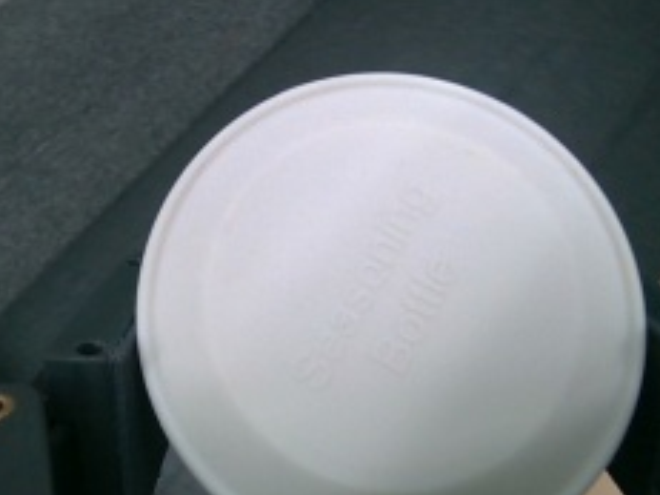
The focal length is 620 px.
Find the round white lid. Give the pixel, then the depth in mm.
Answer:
(390, 319), 84 mm

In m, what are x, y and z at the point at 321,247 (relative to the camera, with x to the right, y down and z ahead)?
(-0.001, 0.000, 0.086)

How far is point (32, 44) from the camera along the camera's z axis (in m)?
1.491

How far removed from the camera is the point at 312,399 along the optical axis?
81mm

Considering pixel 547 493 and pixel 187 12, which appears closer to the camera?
pixel 547 493

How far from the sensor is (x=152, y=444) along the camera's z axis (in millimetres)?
88

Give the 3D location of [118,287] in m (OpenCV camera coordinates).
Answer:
(-0.032, 0.006, 0.093)

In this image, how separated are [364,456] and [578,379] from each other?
0.097ft

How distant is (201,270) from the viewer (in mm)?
84

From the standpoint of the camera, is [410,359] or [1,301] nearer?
[410,359]

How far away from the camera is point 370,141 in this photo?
0.090 metres

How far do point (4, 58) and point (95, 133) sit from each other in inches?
13.07

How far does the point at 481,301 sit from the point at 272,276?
0.093 feet

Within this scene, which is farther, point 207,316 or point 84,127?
point 84,127

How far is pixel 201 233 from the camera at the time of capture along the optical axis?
0.280 feet

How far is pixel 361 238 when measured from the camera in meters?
0.086

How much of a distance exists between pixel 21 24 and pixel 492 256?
1.727m

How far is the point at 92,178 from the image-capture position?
137.0cm
